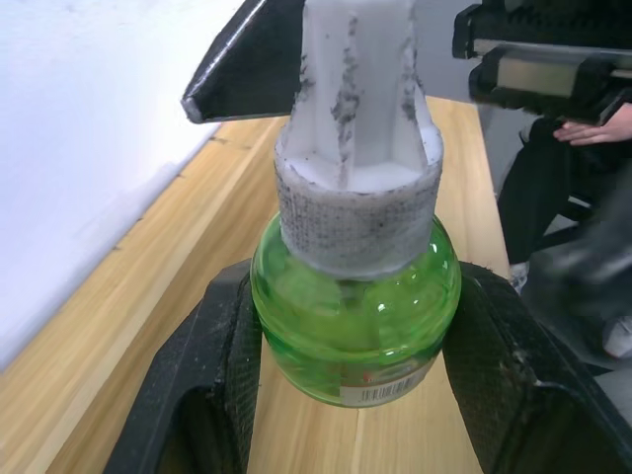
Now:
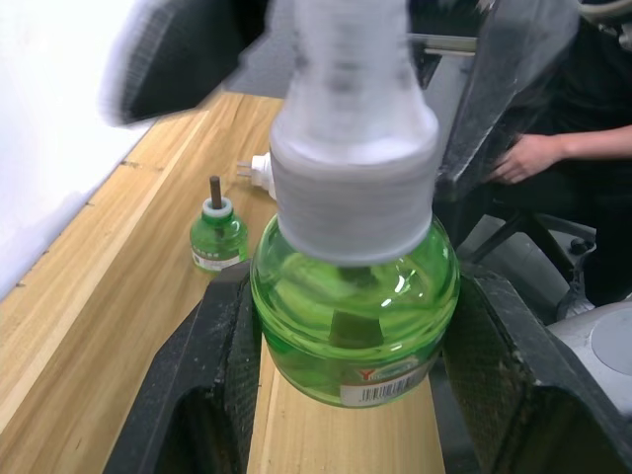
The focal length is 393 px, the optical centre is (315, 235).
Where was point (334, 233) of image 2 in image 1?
moved
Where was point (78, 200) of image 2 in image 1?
[171, 171]
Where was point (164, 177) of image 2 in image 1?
[251, 155]
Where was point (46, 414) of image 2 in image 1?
[141, 376]
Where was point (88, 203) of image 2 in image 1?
[180, 175]
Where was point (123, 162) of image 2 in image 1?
[213, 138]
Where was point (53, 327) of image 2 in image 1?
[147, 292]
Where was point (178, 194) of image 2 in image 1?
[265, 173]
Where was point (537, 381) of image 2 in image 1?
on the gripper
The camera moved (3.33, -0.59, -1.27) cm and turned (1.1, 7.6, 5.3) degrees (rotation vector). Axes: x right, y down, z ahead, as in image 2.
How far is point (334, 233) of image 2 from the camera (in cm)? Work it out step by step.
Same point in image 1: it moved, so can't triangulate
Depth ≈ 5.9 cm
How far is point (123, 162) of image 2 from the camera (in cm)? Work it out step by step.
Same point in image 1: (213, 138)
Lens distortion: small
Without the rotation = (213, 138) rotated by (-1.1, -7.6, -5.3) degrees = (147, 154)
Disparity in x = 147 - 123 = 24 px
Pixels from centre = 147 - 315 = -168 px
Depth = (focal length · move right - pixels from centre · move ahead) / disparity = (393 · 3.33 - (-168) · (-1.27)) / 24 = (1308.69 - 213.36) / 24 = 1095.33 / 24 = 45.6 cm
